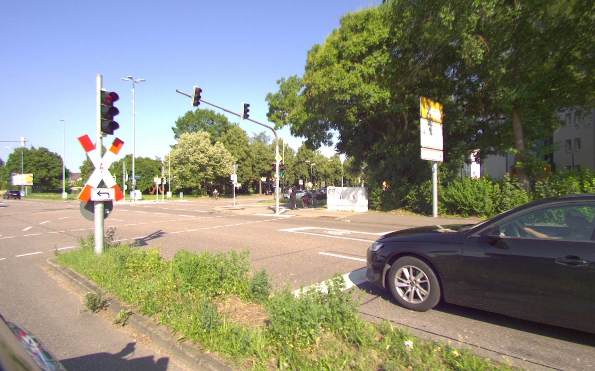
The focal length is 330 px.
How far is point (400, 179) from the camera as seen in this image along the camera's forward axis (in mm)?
18186

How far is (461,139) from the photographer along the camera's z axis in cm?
1942

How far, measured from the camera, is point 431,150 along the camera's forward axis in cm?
1534

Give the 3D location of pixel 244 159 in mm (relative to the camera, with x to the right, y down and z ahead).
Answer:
(-10732, -5038, 66968)

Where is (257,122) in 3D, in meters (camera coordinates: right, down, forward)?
(-2.32, -3.49, 19.09)

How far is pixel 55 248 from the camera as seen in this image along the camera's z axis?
8.03 m

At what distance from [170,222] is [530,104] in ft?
57.2

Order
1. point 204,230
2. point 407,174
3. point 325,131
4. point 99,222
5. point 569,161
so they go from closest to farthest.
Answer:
point 204,230 < point 99,222 < point 407,174 < point 325,131 < point 569,161

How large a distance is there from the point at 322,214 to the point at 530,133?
11.0 m

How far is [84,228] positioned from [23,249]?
17.2 feet

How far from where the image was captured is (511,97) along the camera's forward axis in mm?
14410

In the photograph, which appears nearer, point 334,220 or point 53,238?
point 53,238

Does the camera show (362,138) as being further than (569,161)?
No

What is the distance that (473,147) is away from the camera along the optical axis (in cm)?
1863

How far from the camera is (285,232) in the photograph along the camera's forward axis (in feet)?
37.8

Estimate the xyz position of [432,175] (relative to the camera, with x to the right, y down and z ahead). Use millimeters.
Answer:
(6995, -495, 17255)

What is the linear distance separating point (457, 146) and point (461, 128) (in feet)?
4.14

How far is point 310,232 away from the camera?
454 inches

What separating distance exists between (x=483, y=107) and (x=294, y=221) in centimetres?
1490

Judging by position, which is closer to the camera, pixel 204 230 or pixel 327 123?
pixel 204 230

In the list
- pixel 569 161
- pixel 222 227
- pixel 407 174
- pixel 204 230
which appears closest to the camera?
pixel 204 230

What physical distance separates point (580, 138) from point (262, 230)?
1446 inches

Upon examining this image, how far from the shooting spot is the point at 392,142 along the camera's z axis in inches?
744
